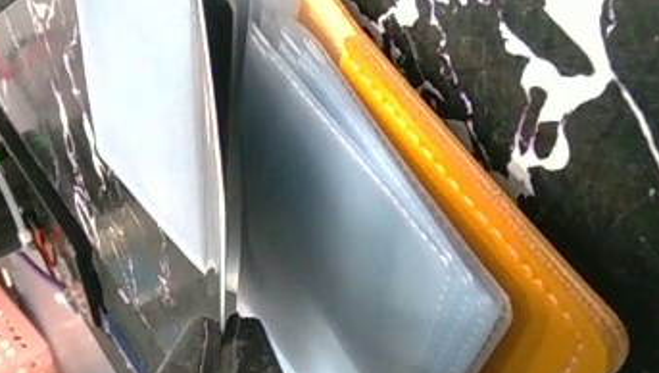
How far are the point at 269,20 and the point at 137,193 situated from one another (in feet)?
0.283

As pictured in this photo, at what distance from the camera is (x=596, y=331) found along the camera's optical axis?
0.334 feet

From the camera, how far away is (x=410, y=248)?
119 mm

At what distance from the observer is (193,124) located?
165mm

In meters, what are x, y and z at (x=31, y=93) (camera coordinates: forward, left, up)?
(0.377, 0.138, 0.043)

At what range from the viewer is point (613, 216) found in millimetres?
100

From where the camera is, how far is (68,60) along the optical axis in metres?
0.296

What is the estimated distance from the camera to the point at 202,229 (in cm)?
18.3

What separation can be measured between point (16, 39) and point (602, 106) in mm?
322

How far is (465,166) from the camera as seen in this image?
0.113 meters

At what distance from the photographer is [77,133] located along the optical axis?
33.1cm

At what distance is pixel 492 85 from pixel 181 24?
6.5 cm

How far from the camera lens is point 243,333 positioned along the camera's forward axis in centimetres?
12.8

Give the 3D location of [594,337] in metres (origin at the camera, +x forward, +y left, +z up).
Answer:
(0.102, -0.032, -0.018)

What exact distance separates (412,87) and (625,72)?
3.8cm

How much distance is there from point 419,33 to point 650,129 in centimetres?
3.8

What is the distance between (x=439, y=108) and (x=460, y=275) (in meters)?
0.025

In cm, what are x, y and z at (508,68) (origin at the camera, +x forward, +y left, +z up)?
(10.6, -2.2, 1.4)
